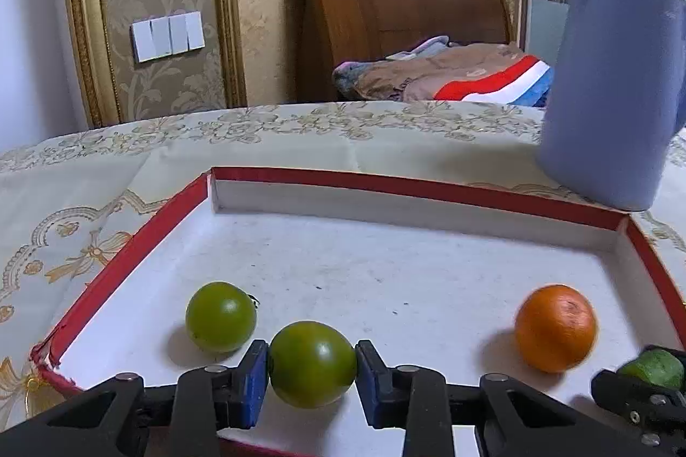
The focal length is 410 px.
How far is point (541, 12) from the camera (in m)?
2.567
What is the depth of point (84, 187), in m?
0.359
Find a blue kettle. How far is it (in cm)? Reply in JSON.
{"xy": [629, 72], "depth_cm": 24.7}
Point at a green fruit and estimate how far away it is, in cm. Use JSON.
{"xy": [313, 362], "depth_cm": 13.3}
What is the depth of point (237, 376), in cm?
10.7
